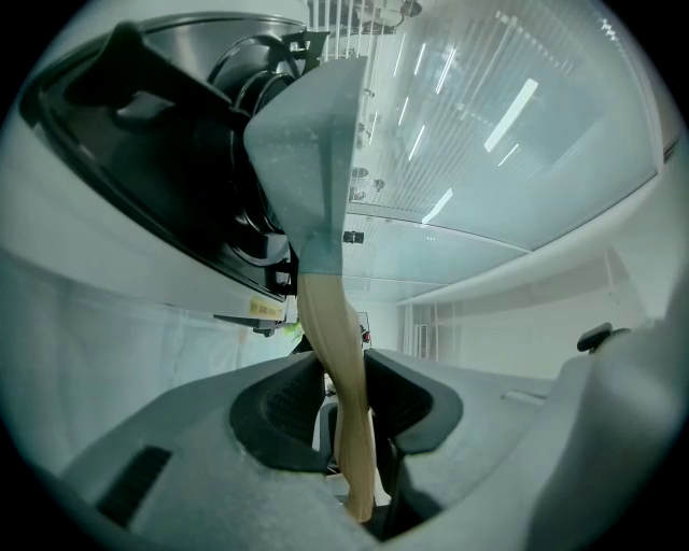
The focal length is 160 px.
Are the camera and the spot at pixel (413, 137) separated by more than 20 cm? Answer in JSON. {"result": true}
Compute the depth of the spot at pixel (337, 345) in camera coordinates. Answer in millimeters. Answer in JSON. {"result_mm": 79}
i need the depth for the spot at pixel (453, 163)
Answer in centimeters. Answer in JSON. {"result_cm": 43.4}
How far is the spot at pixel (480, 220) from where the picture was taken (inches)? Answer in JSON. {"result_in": 25.9}
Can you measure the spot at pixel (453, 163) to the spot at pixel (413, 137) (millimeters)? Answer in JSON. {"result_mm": 174}
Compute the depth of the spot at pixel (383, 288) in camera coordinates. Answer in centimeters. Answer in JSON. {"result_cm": 243.8}
